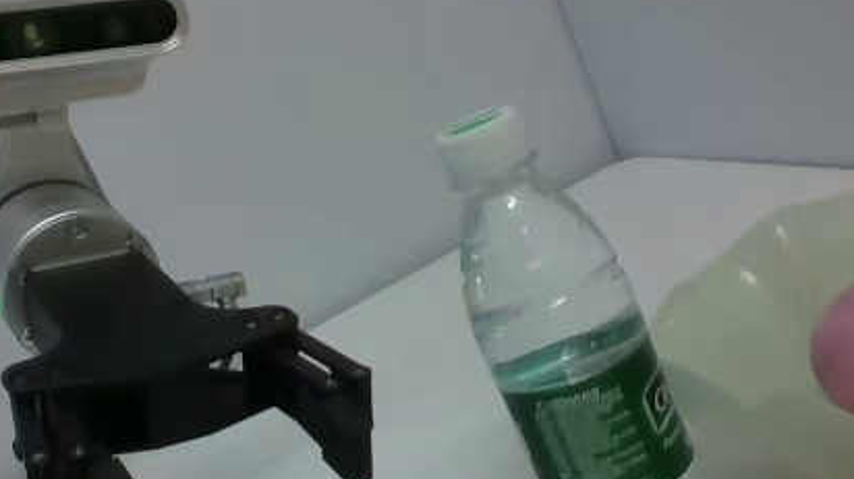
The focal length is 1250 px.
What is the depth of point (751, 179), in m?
0.81
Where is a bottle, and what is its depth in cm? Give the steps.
Position in the image: (550, 303)
Endpoints: (491, 371), (636, 309)
Apparent size = sqrt((636 - 491)^2 + (371 - 309)^2) = 158 px
True size ≈ 5.7 cm
Depth = focal length * true size / apparent size = 1250 * 5.7 / 158 = 45.1 cm
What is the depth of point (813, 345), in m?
0.48
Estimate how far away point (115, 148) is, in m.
0.87
